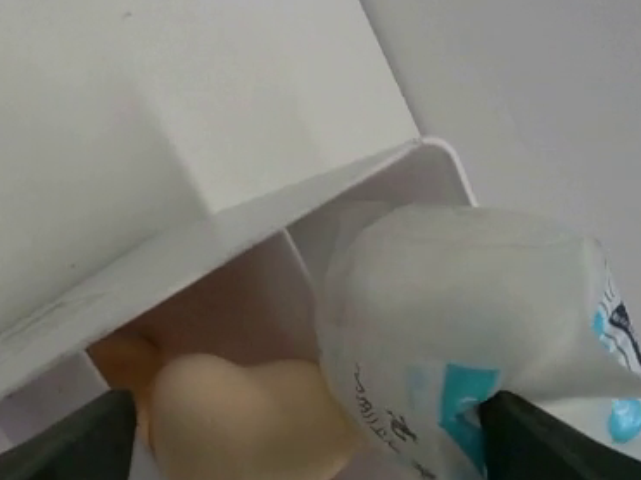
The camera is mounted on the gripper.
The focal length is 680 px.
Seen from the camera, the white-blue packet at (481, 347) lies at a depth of 13.1cm.
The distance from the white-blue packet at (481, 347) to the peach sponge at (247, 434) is 6.0cm.
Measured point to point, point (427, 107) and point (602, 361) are 30.9cm apart.
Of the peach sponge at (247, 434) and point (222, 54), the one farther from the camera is point (222, 54).
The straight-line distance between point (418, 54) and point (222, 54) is 14.3cm.
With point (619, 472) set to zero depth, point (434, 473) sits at 4.9cm.
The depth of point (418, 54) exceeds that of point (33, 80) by 15.9cm.
